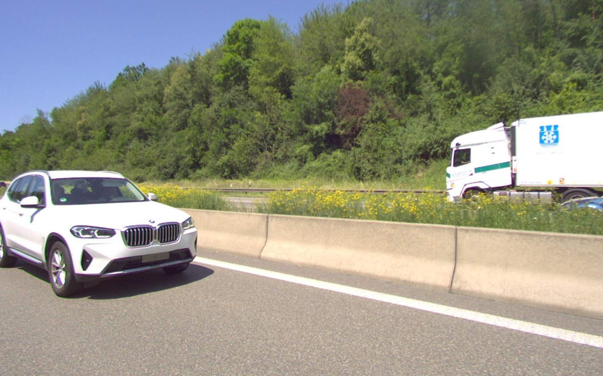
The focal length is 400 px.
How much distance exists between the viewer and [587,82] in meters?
32.1

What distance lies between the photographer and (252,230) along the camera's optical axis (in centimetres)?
774

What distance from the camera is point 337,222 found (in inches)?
255

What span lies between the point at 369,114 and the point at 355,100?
3.60m

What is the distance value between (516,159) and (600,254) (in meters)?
15.2

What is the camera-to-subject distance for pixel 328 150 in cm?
4209

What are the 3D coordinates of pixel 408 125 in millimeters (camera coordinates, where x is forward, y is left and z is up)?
(39799, -10631, 6101)

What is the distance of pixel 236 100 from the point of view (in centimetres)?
5409

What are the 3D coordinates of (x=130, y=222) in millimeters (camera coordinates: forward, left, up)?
(6383, 2776, -547)

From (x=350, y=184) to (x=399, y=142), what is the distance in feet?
29.8

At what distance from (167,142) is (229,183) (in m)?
22.8

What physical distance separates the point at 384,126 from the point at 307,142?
28.9ft

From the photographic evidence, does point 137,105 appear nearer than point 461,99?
No

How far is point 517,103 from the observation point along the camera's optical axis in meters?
30.7

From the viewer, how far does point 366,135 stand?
39.1 m

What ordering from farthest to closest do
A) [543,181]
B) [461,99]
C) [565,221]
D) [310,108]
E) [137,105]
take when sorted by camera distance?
[137,105] > [310,108] > [461,99] > [543,181] > [565,221]

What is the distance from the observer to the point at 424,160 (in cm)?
3559

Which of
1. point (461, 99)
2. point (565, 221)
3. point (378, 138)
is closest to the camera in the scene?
point (565, 221)

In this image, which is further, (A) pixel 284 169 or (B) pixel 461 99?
(A) pixel 284 169

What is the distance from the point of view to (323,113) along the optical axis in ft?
136

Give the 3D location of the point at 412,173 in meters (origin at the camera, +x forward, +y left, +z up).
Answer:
(36.33, -10.03, 1.27)

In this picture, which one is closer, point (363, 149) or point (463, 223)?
point (463, 223)

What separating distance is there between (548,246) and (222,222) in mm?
5833
